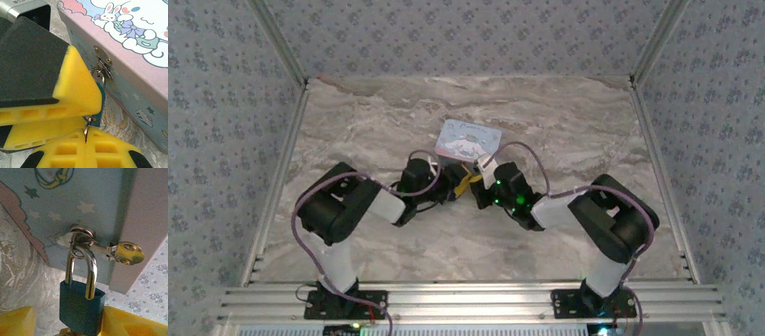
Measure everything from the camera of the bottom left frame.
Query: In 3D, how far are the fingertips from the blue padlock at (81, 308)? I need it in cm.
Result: roughly 1.2 cm
